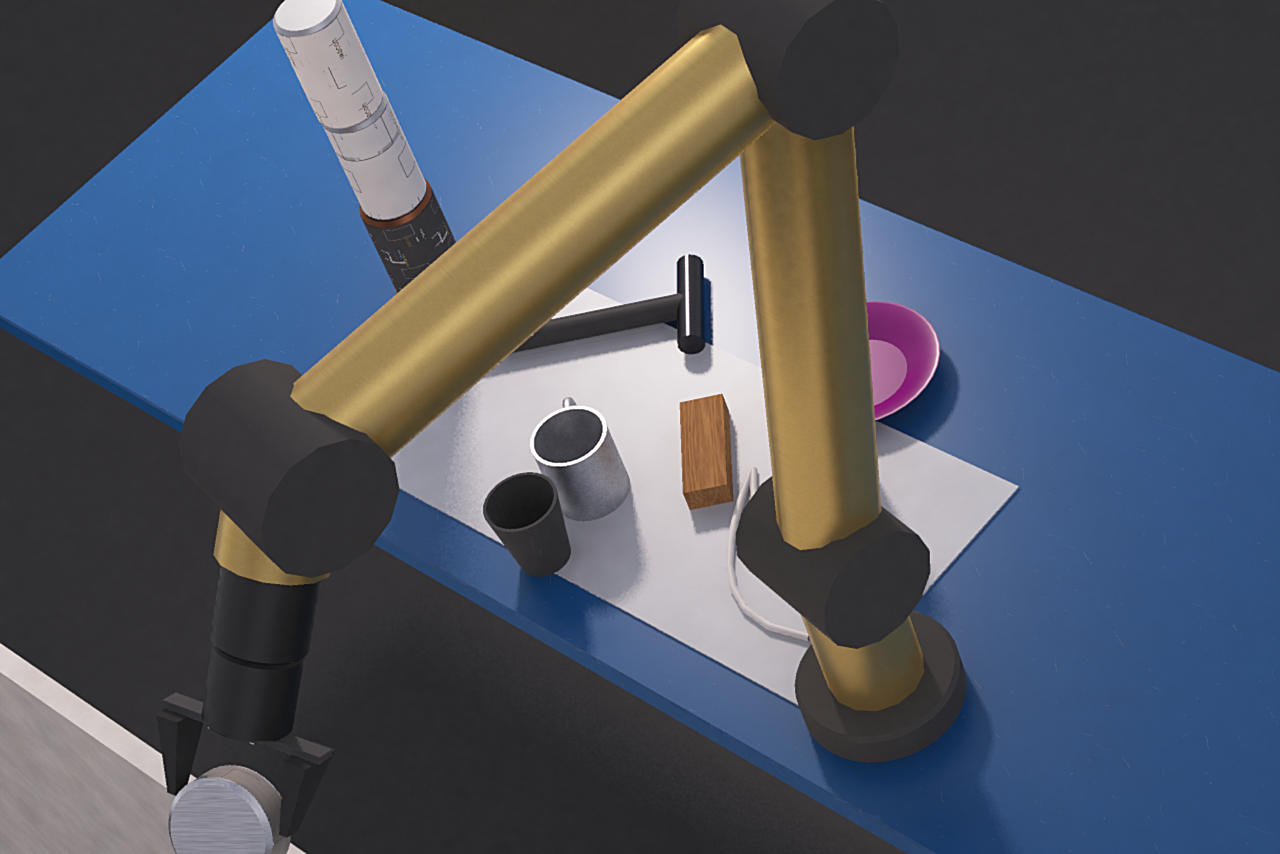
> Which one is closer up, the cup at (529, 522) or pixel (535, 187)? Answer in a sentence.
Measured from the camera, the closer of the cup at (529, 522) and pixel (535, 187) is pixel (535, 187).
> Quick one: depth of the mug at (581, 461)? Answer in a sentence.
From where the picture was taken, the mug at (581, 461) is about 2.76 metres away.
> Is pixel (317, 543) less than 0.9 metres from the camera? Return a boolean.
False
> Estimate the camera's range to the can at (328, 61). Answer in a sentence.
The estimated depth of the can at (328, 61) from the camera is 2.80 metres.
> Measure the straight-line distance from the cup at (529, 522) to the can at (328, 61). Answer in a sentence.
The cup at (529, 522) and the can at (328, 61) are 0.46 metres apart.
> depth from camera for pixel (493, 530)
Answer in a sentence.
Pixel (493, 530) is at a depth of 2.75 metres.
